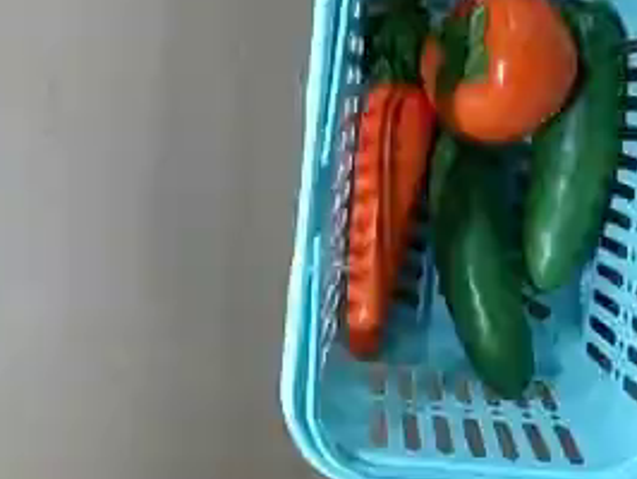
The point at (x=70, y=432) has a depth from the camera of 60.9 centimetres.
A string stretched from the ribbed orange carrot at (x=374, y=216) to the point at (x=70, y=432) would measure 24.5 centimetres.
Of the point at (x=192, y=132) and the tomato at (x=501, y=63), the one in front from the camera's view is the tomato at (x=501, y=63).
